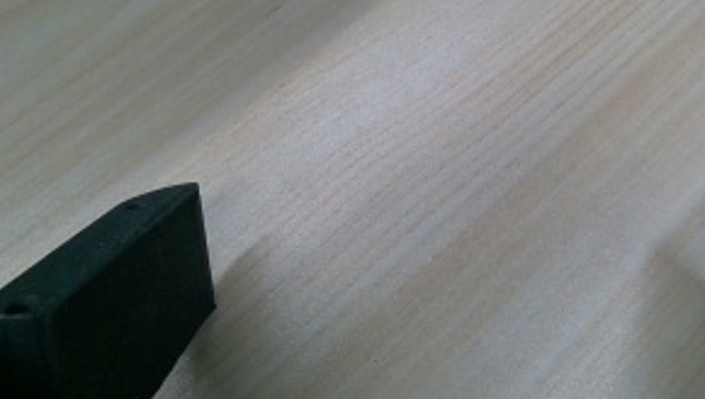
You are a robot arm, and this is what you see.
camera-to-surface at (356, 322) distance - 14.7 cm
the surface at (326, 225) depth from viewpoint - 16.1 cm
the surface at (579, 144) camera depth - 16.1 cm
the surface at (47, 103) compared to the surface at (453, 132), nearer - The surface at (453, 132)
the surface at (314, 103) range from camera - 18.0 cm
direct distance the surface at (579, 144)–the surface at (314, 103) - 8.9 cm
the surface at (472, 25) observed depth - 18.6 cm
